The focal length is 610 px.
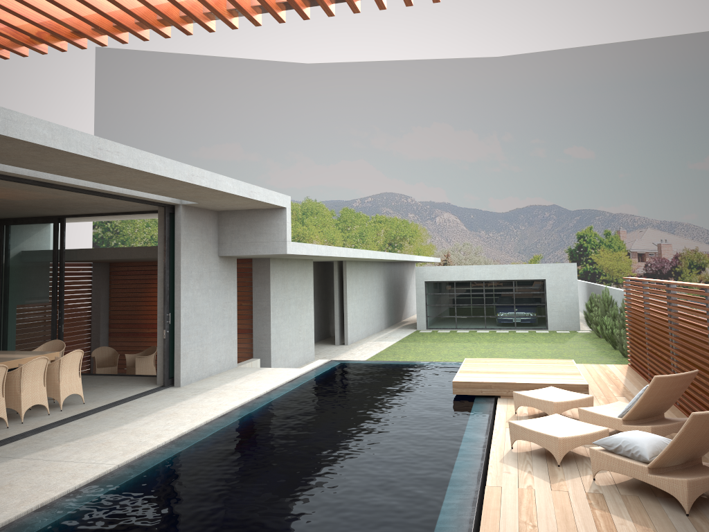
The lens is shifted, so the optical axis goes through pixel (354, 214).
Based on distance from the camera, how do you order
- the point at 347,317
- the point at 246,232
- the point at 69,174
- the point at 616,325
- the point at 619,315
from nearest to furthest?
the point at 69,174
the point at 246,232
the point at 619,315
the point at 616,325
the point at 347,317

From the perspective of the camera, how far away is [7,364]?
8.99 m

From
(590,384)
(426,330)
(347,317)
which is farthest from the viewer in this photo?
(426,330)

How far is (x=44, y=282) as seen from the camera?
12705 mm

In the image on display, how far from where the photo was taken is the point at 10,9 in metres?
2.46

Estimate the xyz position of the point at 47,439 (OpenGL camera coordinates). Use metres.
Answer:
(-3.81, -2.79, -7.58)

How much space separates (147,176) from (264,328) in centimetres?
782

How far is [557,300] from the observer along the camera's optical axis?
25592 millimetres

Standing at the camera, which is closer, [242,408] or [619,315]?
[242,408]

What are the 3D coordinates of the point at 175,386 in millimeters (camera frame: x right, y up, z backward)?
(-3188, -3054, -10898)

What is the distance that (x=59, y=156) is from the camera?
650 centimetres

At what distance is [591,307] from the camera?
79.3 feet

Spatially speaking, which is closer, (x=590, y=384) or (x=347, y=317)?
(x=590, y=384)

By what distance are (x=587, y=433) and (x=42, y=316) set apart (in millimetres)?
10892

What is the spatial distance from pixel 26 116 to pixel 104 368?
9.99 m

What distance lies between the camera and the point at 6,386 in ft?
27.7

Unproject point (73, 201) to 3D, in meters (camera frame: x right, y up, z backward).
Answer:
(-4.81, 0.22, -10.45)

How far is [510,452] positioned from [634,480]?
1309 mm

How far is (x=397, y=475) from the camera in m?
5.99

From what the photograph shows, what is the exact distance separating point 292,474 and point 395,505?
131 centimetres

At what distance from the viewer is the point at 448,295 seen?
88.2 ft

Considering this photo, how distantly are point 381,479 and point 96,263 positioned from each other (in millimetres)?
12702

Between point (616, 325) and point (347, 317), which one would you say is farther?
point (347, 317)
